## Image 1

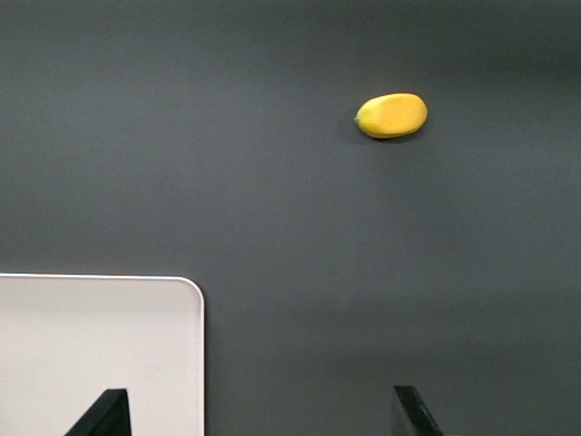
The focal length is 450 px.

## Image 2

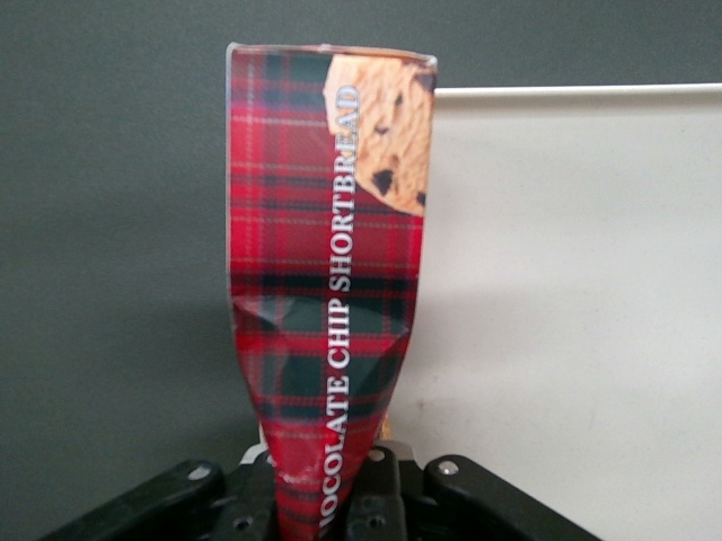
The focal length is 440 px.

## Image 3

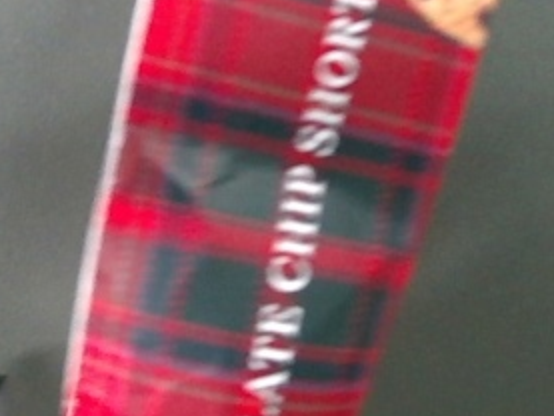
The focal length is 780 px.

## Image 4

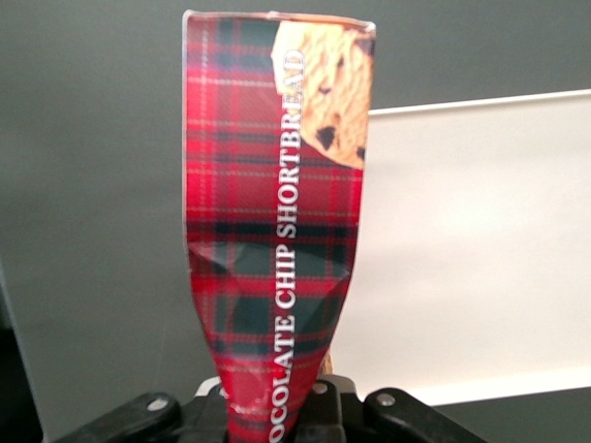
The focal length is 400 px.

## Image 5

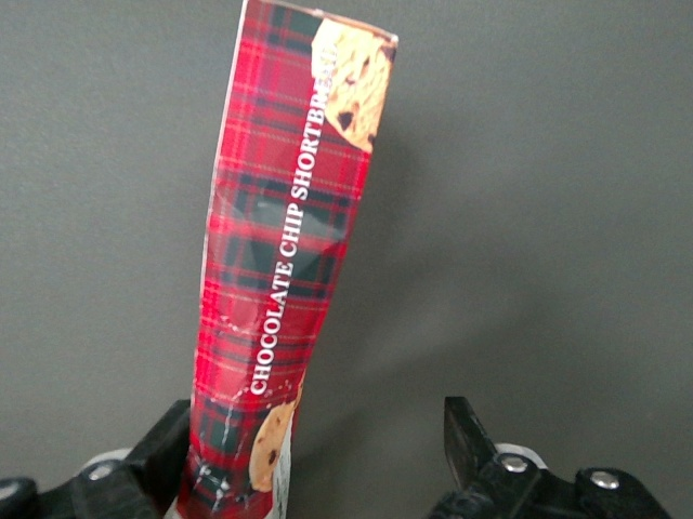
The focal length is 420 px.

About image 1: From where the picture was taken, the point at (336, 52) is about 0.56 m away.
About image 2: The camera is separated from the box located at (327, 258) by 0.08 m.
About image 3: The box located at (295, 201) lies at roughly 0.09 m from the camera.
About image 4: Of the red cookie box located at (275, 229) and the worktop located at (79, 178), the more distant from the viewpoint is the worktop.
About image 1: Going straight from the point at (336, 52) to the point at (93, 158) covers 0.33 m.
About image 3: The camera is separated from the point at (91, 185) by 0.16 m.
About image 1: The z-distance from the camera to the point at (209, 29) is 0.56 m.
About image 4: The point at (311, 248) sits 0.08 m from the camera.
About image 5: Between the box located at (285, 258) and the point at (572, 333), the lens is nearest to the box located at (285, 258).
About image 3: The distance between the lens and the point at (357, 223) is 0.09 m.
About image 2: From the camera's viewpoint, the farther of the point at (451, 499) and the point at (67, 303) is the point at (67, 303).
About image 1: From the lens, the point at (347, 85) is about 0.57 m away.
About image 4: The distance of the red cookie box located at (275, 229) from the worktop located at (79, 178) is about 0.30 m.
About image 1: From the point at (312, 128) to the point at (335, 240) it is 0.14 m.
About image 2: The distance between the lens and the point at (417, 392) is 0.20 m.
